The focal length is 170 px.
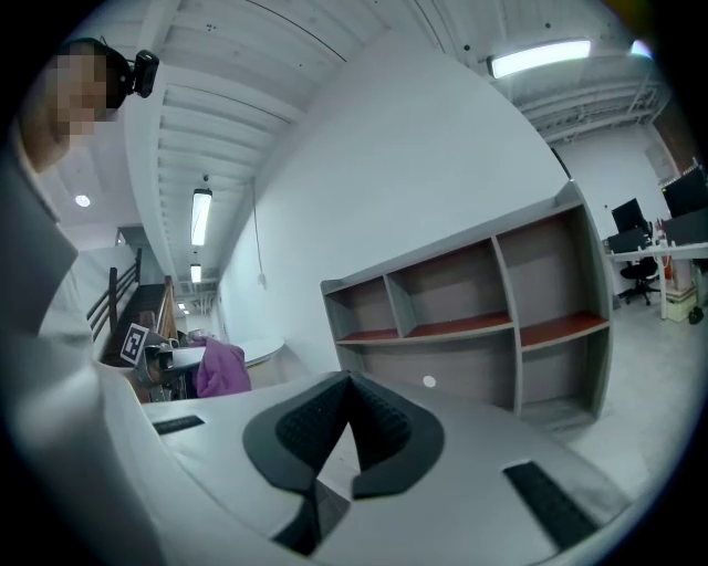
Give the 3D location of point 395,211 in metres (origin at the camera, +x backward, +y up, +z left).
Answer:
(-0.593, 0.262, -0.152)

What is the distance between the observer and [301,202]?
3.193 ft

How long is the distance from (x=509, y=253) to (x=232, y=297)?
3.138 meters

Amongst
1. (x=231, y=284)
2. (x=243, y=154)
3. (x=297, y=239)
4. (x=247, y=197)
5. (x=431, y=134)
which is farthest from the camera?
(x=231, y=284)

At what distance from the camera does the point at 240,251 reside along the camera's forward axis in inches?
73.96

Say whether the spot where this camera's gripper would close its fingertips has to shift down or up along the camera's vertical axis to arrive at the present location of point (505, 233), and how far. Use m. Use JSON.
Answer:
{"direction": "up", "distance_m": 0.164}

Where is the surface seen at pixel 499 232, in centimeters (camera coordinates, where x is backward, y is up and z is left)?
(-29.4, 10.8, -32.0)

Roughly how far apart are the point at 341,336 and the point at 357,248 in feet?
1.278

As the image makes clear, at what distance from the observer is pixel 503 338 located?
0.389 metres

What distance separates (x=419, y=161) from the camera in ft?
1.667

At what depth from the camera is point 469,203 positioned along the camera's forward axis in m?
0.428

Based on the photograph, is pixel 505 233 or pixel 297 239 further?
pixel 297 239

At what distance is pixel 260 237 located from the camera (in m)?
1.419

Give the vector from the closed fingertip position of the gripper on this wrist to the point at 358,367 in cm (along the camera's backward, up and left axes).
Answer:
(-60.2, -34.0, -2.4)

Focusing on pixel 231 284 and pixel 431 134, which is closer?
pixel 431 134

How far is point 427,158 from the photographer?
489 mm

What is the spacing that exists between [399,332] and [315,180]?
3.009 feet

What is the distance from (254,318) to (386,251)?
1711mm

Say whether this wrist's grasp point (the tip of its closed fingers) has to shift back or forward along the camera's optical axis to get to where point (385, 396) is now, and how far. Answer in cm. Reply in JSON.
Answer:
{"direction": "back", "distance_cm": 3.3}

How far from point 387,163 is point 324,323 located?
2.755ft

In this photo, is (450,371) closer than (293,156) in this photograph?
Yes

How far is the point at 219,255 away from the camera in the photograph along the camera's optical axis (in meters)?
2.819

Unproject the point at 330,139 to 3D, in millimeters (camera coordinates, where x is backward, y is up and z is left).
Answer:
(-784, 813, 143)

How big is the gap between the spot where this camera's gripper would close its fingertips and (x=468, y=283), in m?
0.503

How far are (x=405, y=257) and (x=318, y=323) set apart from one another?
2.064 feet

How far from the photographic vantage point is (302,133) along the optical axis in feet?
3.126

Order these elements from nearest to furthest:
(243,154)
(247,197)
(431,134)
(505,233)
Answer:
(505,233), (431,134), (243,154), (247,197)
